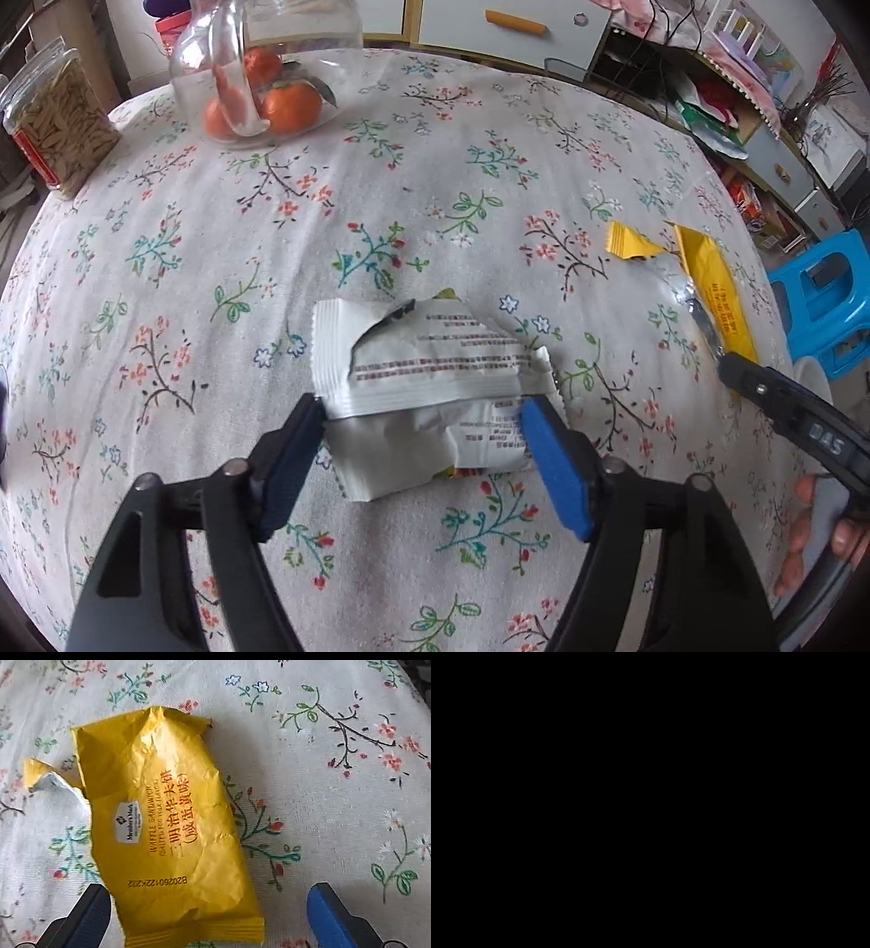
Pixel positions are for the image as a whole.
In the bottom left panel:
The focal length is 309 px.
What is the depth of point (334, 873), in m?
0.120
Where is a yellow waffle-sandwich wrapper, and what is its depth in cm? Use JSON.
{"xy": [168, 825], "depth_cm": 13.2}
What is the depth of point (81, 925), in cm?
8.6
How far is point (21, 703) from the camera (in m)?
0.213
